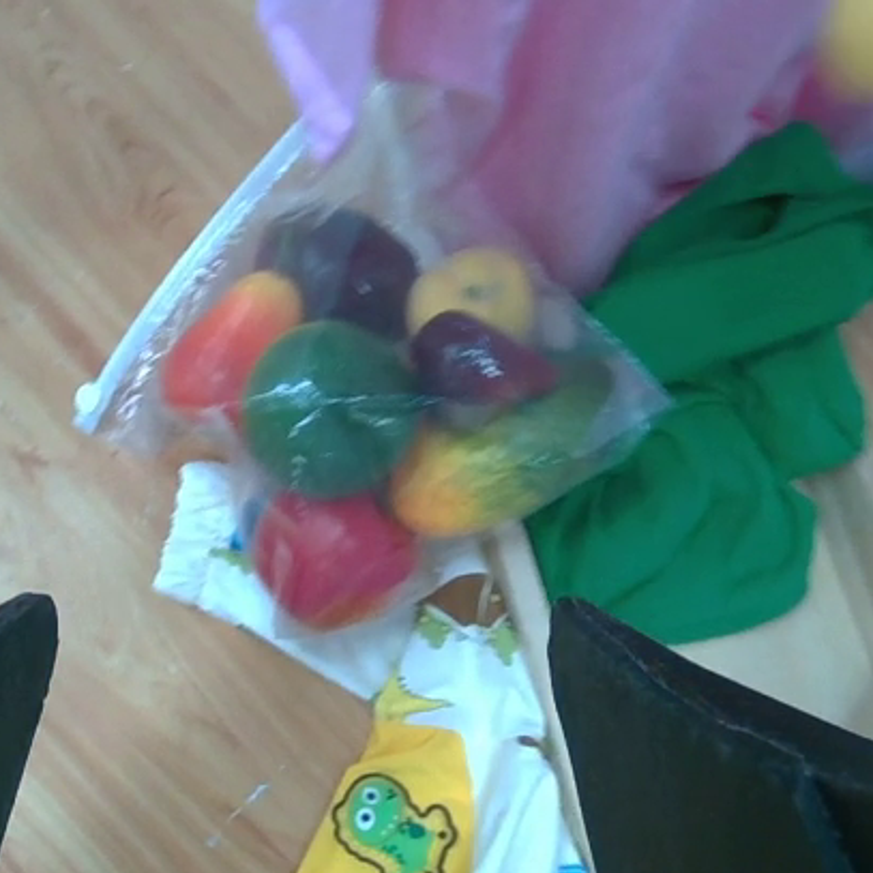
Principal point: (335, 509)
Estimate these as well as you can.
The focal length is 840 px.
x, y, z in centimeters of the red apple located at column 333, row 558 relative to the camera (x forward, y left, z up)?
(37.0, 0.0, -2.2)
